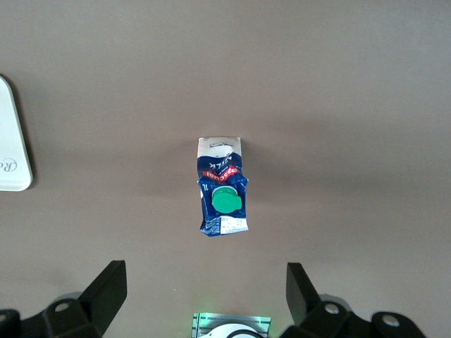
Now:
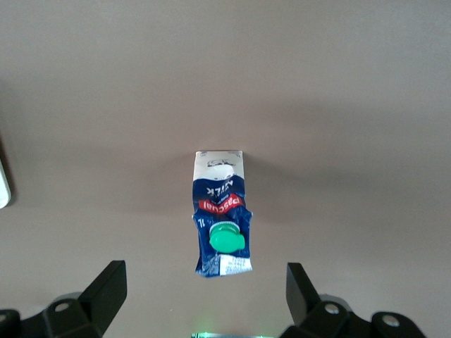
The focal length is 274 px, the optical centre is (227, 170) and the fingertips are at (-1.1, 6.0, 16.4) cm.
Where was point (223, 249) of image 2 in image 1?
[223, 209]
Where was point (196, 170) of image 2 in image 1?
[200, 150]
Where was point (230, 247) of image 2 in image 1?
[229, 207]
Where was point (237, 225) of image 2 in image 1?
[235, 189]
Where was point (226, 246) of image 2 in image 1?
[226, 207]
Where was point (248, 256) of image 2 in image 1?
[244, 216]
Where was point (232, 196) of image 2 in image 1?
[231, 167]
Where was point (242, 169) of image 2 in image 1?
[240, 149]
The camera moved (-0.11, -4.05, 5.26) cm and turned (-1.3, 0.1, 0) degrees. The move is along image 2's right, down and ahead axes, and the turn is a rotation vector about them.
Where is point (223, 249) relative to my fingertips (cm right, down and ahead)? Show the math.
Same point in image 1: (223, 209)
Lens distortion: small
Corrected for the turn = (223, 209) rotated by (1.3, -0.1, 0) degrees = (223, 203)
Disparity in y = 203 − 249 = -46 px
Pixels from centre = 203 − 170 = 33 px
Depth = (focal length × move down − pixels from centre × move ahead) / disparity = (274 × (-4.05) − 33 × 5.26) / (-46) = (-1109.7 − 173.58) / (-46) = -1283.28 / (-46) = 27.9 cm
Right of the camera = (x − centre x) × depth / focal length = (223 − 227) × 27.9 / 274 = -0.4 cm
Down from the camera = (y − centre y) × depth / focal length = (249 − 170) × 27.9 / 274 = 8.0 cm
Offset = (right, down, depth) − fingertips = (-0.4, 8.0, 27.9) − (-1.1, 6.0, 16.4) = (0.7, 2.0, 11.5) cm
If I closed now, would that point be between the fingertips? no
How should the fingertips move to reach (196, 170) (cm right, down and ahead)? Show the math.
Same point in image 1: (200, 150)
Lens distortion: small
Corrected for the turn = (200, 150) rotated by (1.3, -0.1, 0) degrees = (199, 144)
Disparity in y = 144 − 170 = -26 px
Pixels from centre = 144 − 170 = -26 px
Depth = (focal length × move down − pixels from centre × move ahead) / disparity = (274 × (-4.05) − (-26) × 5.26) / (-26) = (-1109.7 − (-136.76)) / (-26) = -972.94 / (-26) = 37.4 cm
Right of the camera = (x − centre x) × depth / focal length = (196 − 227) × 37.4 / 274 = -4.2 cm
Down from the camera = (y − centre y) × depth / focal length = (170 − 170) × 37.4 / 274 = 0.0 cm
Offset = (right, down, depth) − fingertips = (-4.2, 0.0, 37.4) − (-1.1, 6.0, 16.4) = (-3.1, -6.0, 21.0) cm
If I closed now, would that point be between the fingertips? no
